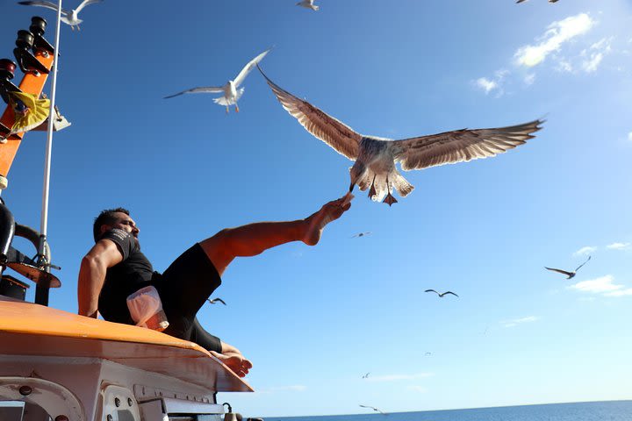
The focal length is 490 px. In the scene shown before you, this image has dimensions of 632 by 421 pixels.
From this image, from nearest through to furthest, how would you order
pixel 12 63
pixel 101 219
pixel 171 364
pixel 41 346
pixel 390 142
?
pixel 41 346 < pixel 171 364 < pixel 101 219 < pixel 12 63 < pixel 390 142

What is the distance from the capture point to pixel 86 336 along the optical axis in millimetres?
2055

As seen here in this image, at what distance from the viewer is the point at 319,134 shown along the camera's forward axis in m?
9.73

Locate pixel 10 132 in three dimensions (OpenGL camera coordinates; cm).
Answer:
(-355, 91, -568)

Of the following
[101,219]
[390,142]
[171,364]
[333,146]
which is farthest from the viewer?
[333,146]

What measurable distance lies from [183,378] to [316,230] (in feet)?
5.29

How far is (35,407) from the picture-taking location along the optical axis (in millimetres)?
2609

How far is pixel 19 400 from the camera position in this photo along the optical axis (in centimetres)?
228

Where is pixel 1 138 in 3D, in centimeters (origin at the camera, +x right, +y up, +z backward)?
(-363, 83, -563)

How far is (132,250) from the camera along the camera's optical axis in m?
4.14

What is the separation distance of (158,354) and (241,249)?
4.25 ft

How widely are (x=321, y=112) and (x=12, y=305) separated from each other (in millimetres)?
7654

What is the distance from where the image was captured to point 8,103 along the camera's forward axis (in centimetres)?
579

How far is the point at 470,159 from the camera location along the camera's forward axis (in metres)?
9.30

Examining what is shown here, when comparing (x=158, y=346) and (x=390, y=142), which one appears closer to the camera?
(x=158, y=346)

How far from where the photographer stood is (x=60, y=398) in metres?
2.38

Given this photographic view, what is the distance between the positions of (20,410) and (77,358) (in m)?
0.98

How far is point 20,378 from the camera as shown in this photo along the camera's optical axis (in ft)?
7.48

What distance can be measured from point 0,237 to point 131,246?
0.94m

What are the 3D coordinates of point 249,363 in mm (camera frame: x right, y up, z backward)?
(-631, -1460, -4652)

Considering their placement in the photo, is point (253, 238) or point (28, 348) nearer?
point (28, 348)

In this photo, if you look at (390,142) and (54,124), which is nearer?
(54,124)

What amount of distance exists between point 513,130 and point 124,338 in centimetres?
790
